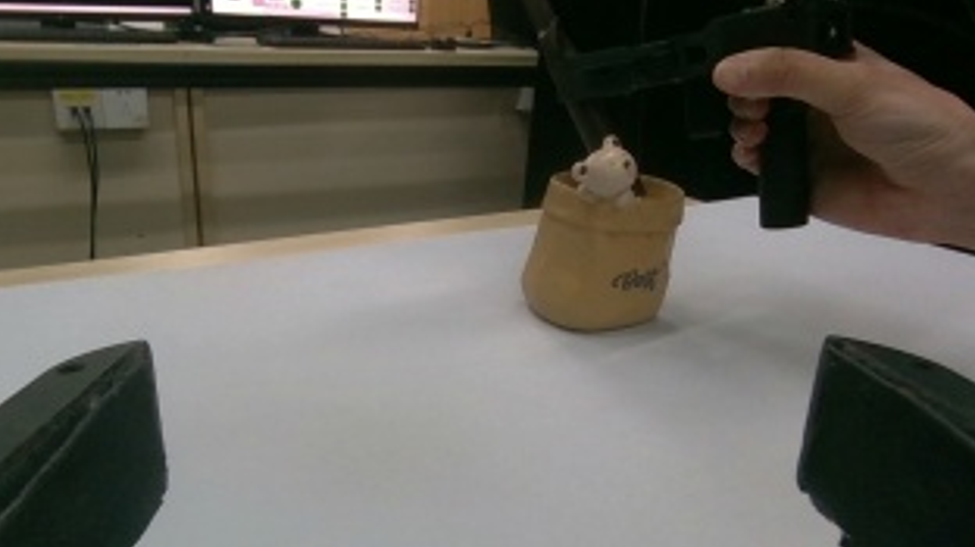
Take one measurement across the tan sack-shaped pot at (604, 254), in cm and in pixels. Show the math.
Actual size: about 7.8 cm
Opposite edges: (536, 238), (671, 266)
Size in the image = sqrt((671 - 536)^2 + (266 - 238)^2) = 138 px
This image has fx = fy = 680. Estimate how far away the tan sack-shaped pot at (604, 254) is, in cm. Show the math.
Depth = focal length * actual size / size in the image = 680 * 7.8 / 138 = 38.4 cm
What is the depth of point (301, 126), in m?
1.559
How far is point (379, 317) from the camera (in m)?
0.389
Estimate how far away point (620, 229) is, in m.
0.360
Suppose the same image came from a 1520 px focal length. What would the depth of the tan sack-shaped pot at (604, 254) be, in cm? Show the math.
Depth = focal length * actual size / size in the image = 1520 * 7.8 / 138 = 85.9 cm
